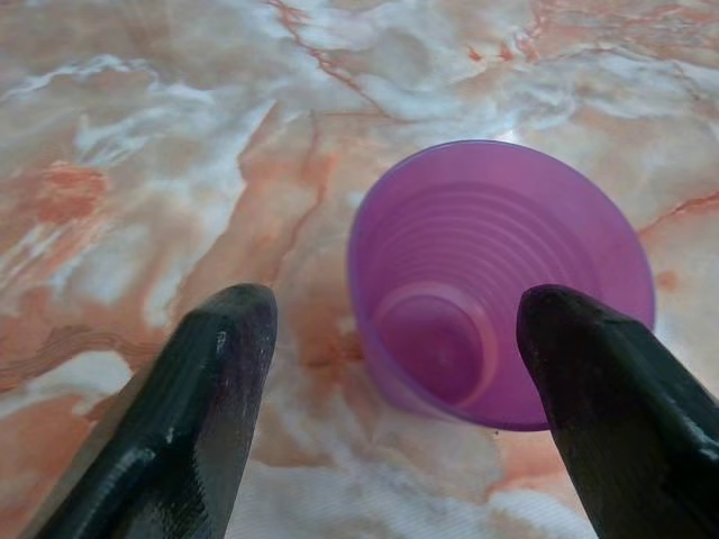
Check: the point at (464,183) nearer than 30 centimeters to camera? Yes.
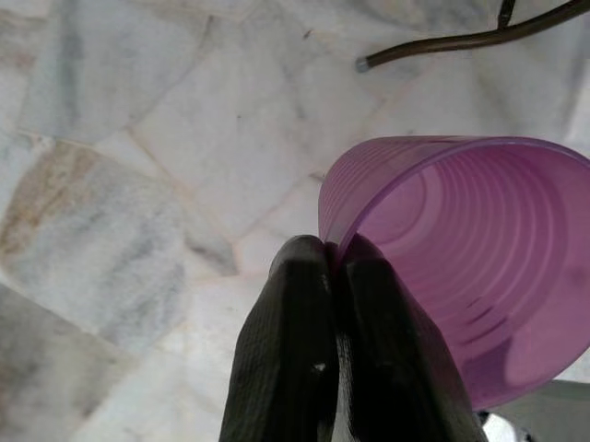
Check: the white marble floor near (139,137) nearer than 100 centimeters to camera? Yes.
